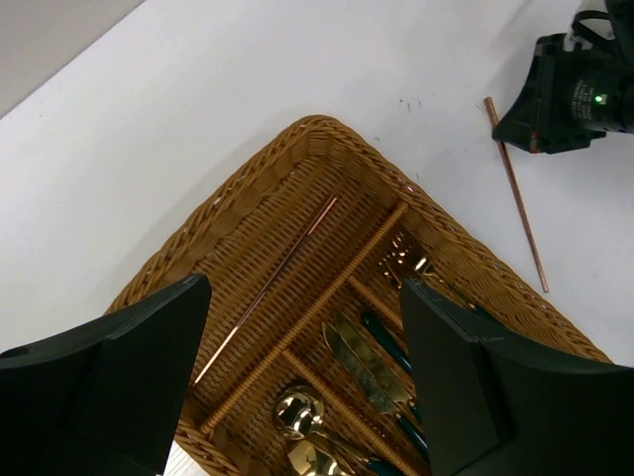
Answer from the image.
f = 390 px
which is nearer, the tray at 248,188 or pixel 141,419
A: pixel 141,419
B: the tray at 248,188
A
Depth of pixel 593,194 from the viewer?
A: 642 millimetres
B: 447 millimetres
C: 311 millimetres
B
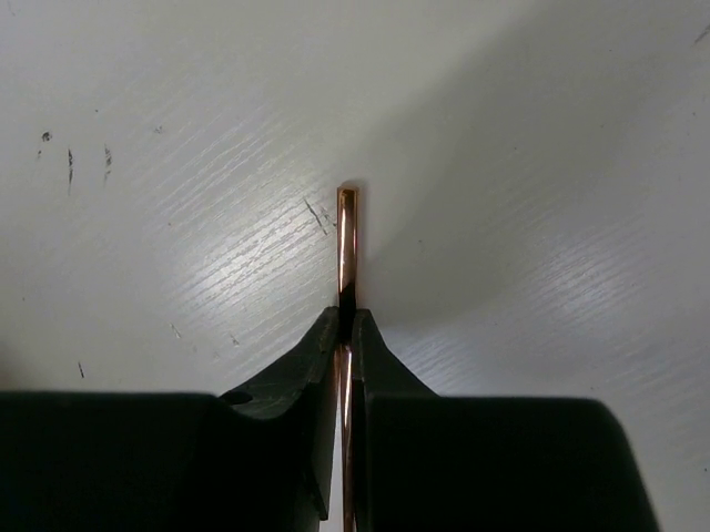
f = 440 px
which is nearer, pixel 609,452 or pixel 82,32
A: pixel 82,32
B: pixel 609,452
B
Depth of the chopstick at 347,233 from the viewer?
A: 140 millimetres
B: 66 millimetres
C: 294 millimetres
A
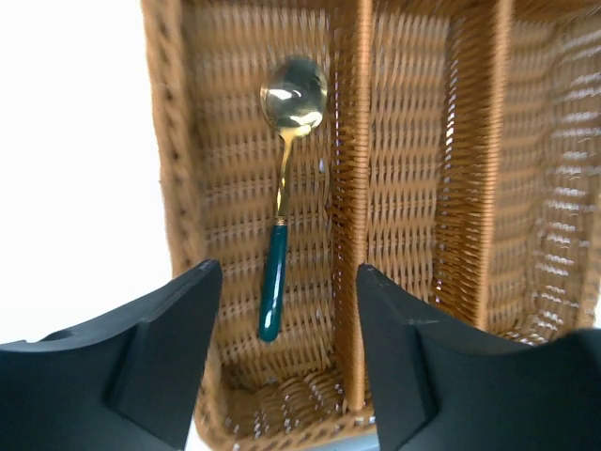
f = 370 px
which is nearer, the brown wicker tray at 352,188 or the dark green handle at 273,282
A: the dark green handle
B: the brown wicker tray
B
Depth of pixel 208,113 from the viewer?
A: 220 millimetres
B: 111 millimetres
A
